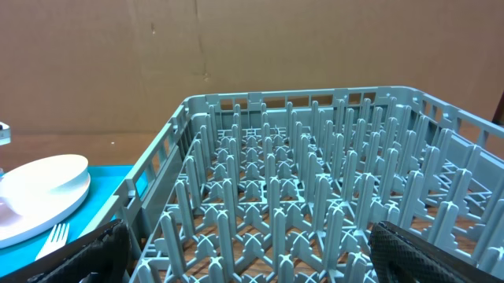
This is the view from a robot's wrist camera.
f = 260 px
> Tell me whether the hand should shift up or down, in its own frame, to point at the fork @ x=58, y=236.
down
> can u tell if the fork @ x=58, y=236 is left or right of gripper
left
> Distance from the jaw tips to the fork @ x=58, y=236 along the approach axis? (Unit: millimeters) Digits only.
173
